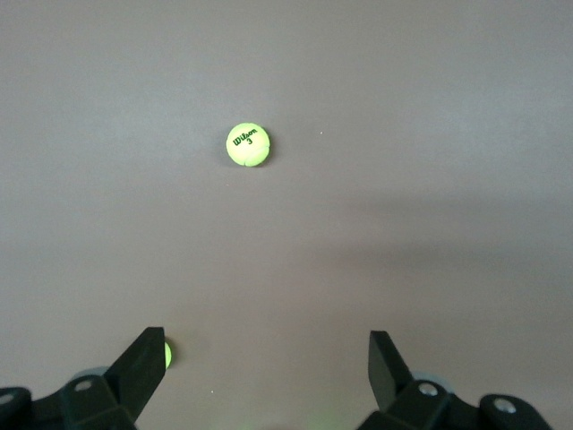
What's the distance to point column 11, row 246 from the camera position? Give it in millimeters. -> Point column 11, row 246 appears at a camera distance of 621 mm.
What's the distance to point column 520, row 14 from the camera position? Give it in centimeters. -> Point column 520, row 14 is at a depth of 54.9 cm.
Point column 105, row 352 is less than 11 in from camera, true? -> no
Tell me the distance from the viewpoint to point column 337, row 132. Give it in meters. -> The distance between the lens and point column 337, row 132 is 0.583 m.
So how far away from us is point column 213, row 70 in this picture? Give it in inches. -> Measured from the camera, point column 213, row 70 is 22.4 in away.
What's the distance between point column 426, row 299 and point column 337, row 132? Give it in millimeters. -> The distance separating point column 426, row 299 and point column 337, row 132 is roughly 341 mm.
